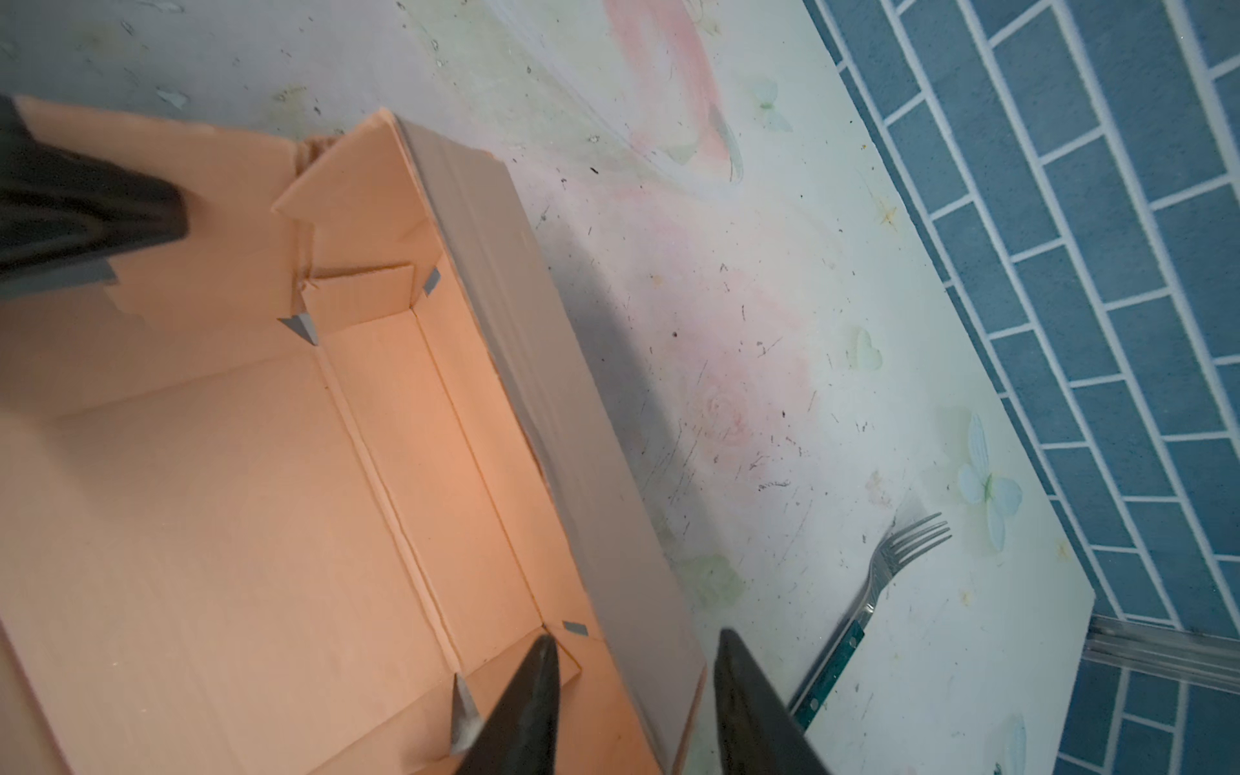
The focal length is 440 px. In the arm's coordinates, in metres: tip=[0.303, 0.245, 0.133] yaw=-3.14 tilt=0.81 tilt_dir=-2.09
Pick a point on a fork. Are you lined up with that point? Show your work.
Fork: pixel (867, 602)
Spot straight below the gripper: (505, 578)
Offset right in the image: about 0.249 m
Offset up in the image: about -0.032 m
Image right, in the arm's axes = (cos(yaw), sin(yaw)) = (cos(-3.14), sin(-3.14)) = (-1.000, -0.002)
Image up, in the arm's axes = (-sin(yaw), cos(yaw)) = (0.002, -1.000)
Move = offset right * image right + offset up * image up = 0.249 * (-1.000, -0.002) + (-0.032) * (0.002, -1.000) = (-0.249, 0.032) m
New position = tip + move = (0.303, 0.245) + (-0.249, 0.032) = (0.054, 0.277) m
Length of the move = sqrt((-0.249)^2 + 0.032^2) = 0.251 m
Lined up (within 0.02 m)? 0.251 >= 0.02, so no
